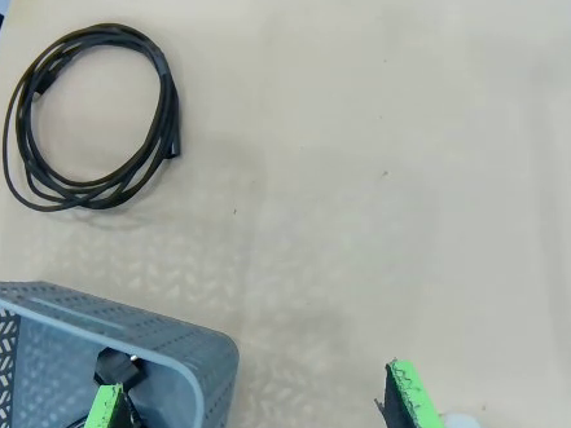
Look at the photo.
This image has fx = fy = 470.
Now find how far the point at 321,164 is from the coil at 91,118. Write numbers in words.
Eight inches
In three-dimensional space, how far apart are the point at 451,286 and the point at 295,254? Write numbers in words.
Five inches
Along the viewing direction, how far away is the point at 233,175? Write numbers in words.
Fourteen inches
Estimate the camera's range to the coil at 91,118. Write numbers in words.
Fifteen inches
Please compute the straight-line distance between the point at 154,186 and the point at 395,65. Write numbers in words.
Eight inches
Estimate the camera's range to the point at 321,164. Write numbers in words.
Fourteen inches
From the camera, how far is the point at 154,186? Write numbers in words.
Fourteen inches
